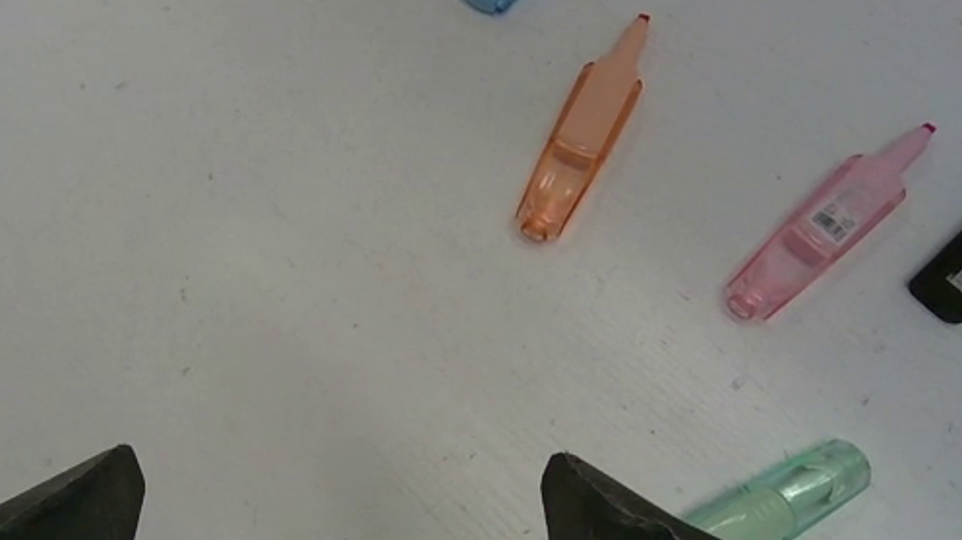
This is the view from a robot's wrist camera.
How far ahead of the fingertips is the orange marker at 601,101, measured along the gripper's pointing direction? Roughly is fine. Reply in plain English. The axial distance from the jaws to the orange marker at 601,101 is 21cm.
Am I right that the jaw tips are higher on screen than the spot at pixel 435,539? Yes.
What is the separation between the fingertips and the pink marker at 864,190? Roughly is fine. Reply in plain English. From the fingertips, the distance to the pink marker at 864,190 comes to 26cm.
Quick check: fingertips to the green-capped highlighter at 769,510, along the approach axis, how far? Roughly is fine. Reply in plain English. In the gripper's forward direction, the gap from the tips to the green-capped highlighter at 769,510 measures 5cm.
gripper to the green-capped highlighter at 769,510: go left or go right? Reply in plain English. Measured against the claw, the green-capped highlighter at 769,510 lies right.
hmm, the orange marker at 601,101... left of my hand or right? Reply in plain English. The orange marker at 601,101 is positioned to the gripper's right.
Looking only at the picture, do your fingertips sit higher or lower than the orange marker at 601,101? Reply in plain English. In the picture, the fingertips appear lower than the orange marker at 601,101.
